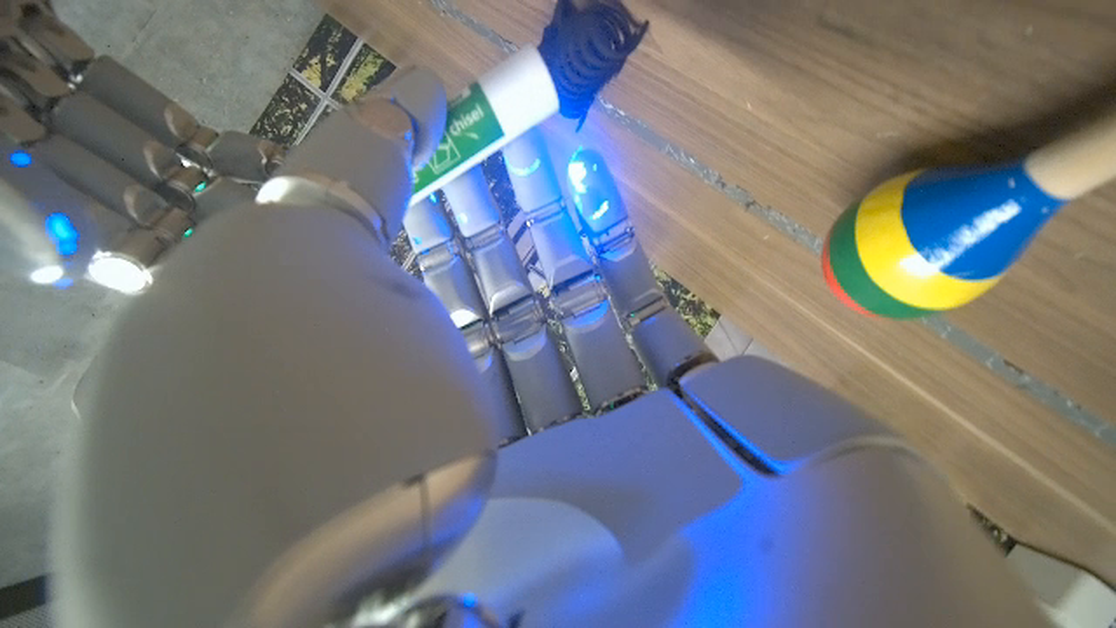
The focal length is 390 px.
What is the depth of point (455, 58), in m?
0.460
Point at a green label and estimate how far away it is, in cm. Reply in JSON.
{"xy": [487, 117], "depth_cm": 12.4}
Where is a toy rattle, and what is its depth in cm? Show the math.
Pixel: (932, 236)
Opposite edges: (962, 168), (995, 283)
Apparent span = √((995 - 962)² + (283 - 168)²) = 120 px
Actual span ≈ 4.2 cm
Depth = focal length · actual span / apparent span = 390 · 4.2 / 120 = 13.7 cm
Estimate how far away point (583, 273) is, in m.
0.135
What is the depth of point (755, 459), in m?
0.063
